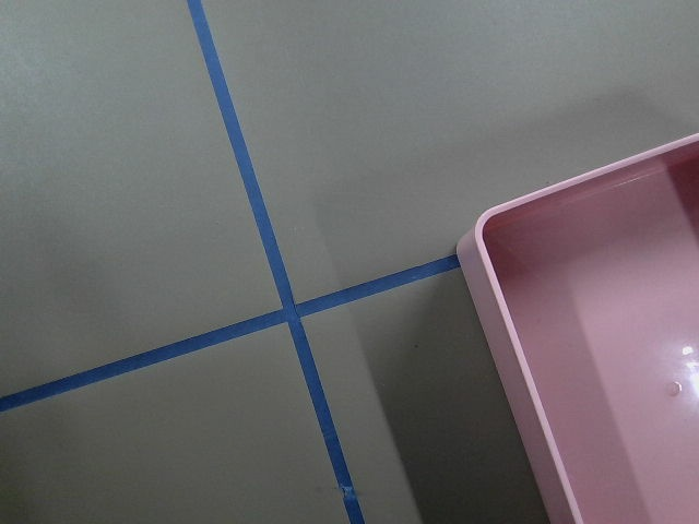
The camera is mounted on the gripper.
Please verify whether the lens is less than 200 mm from the point at (331, 16). (Y/N)
N.

Could you estimate how far the point at (516, 117) is from the camera? Use a full sentence.
The camera sees the point at (516, 117) at a depth of 374 mm.

i need the depth for the point at (33, 364)
Use a full sentence.
The point at (33, 364) appears at a camera distance of 373 mm.

